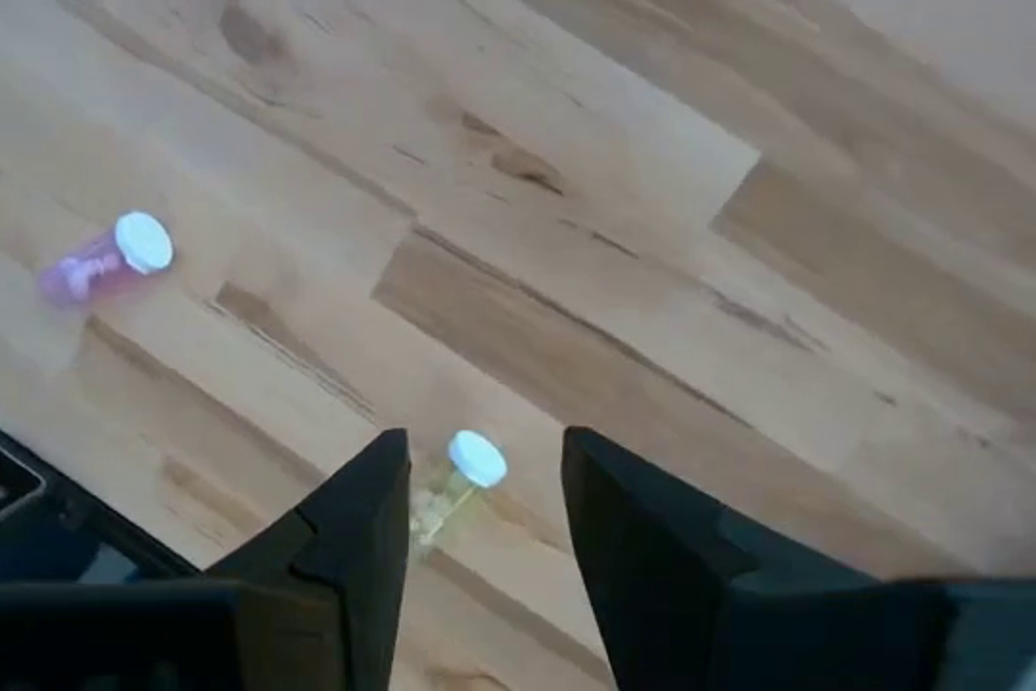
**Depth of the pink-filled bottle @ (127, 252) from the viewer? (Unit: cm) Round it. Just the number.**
27

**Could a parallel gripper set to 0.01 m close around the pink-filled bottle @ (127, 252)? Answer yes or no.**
no

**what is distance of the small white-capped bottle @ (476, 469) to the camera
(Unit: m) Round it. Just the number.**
0.26

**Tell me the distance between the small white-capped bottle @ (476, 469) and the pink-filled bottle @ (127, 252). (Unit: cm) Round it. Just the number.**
18

